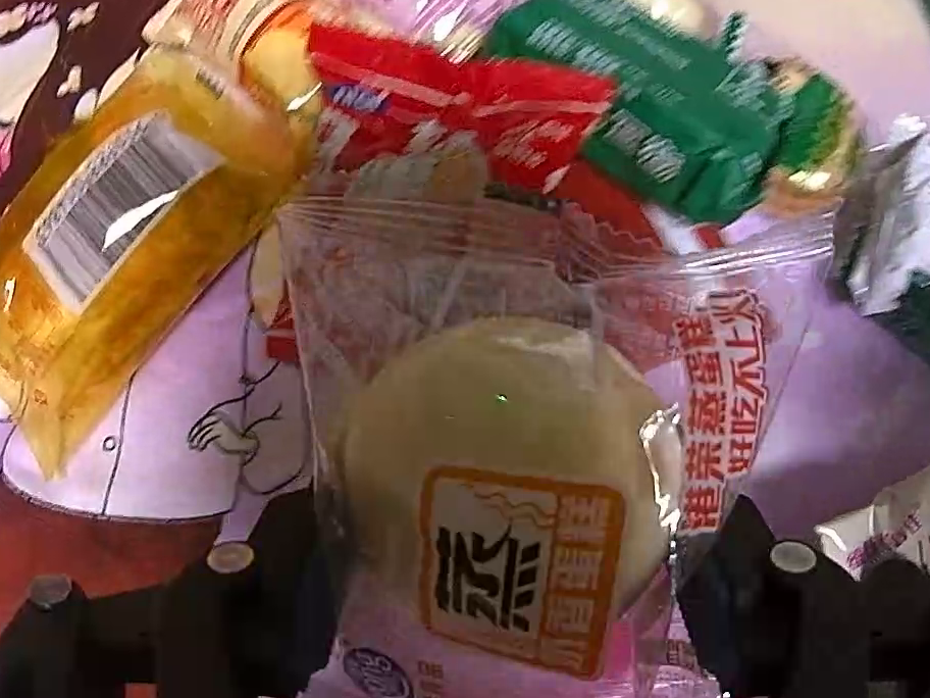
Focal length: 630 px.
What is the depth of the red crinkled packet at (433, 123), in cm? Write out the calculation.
True size ≈ 5.6 cm
Edge pixels: (323, 104), (578, 149)
Size in the image = √((578 − 323)² + (149 − 104)²) = 259 px
Depth = focal length × true size ÷ size in the image = 630 × 5.6 ÷ 259 = 13.6 cm
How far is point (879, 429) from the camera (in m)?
0.157
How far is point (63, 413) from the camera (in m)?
0.130
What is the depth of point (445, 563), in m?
0.077
